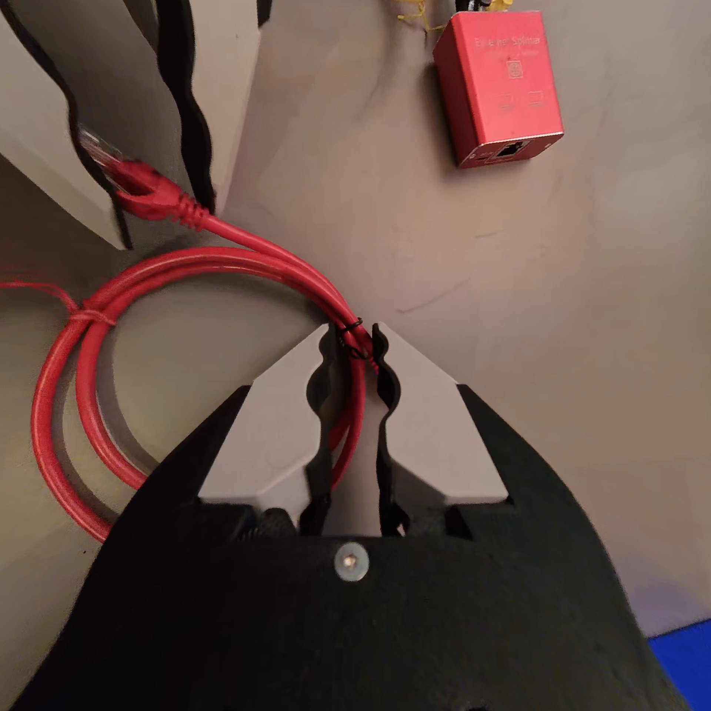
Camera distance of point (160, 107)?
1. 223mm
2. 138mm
2
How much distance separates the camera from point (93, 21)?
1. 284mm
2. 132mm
2
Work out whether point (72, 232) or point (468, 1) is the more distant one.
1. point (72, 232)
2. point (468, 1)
2
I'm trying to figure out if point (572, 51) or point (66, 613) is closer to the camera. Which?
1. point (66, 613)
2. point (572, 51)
1
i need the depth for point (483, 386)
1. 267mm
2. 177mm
2
